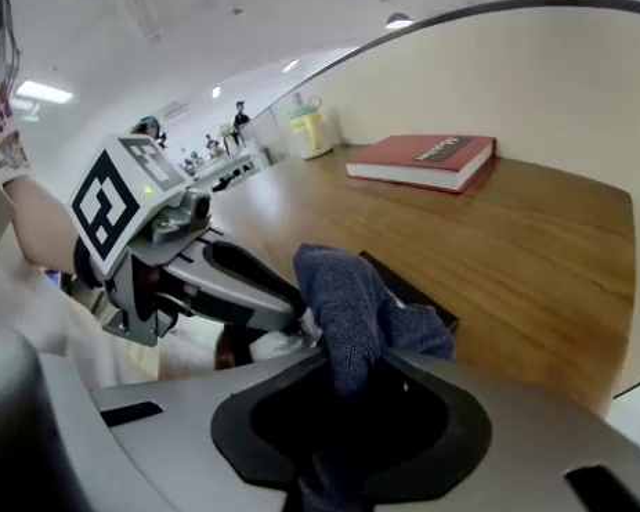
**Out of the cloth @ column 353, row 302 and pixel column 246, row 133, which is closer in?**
cloth @ column 353, row 302

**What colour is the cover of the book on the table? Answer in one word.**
Red

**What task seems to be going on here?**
Handling a cloth with two grippers

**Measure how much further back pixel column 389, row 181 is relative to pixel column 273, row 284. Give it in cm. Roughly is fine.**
14

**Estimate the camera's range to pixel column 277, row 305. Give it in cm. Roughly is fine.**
16

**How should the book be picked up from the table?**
Grip its edges and keep it closed

